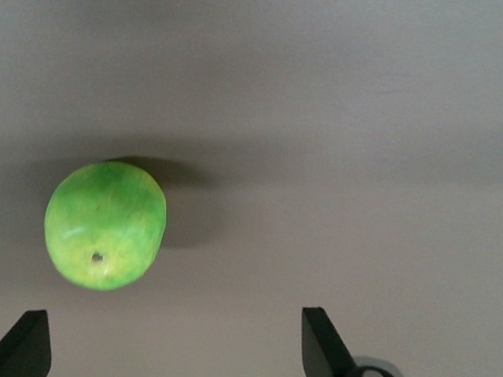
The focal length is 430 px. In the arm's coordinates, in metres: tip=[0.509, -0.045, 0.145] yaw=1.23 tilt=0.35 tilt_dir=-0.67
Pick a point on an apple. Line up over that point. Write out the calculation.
Apple: at (105, 223)
Where the gripper would land: (211, 154)
Gap right in the image: about -0.057 m
Gap up in the image: about -0.020 m
Image right, in the arm's axes = (cos(yaw), sin(yaw)) = (cos(1.23), sin(1.23)) = (0.334, 0.942)
Image up, in the arm's axes = (-sin(yaw), cos(yaw)) = (-0.942, 0.334)
Move = gap right * image right + gap up * image up = -0.057 * (0.334, 0.942) + (-0.020) * (-0.942, 0.334) = (0.000, -0.060) m
New position = tip + move = (0.509, -0.045) + (0.000, -0.060) = (0.509, -0.105) m
Distance to move = sqrt(0.000^2 + (-0.060)^2) = 0.060 m
Lined up already (within 0.02 m)? 0.060 >= 0.02, so no
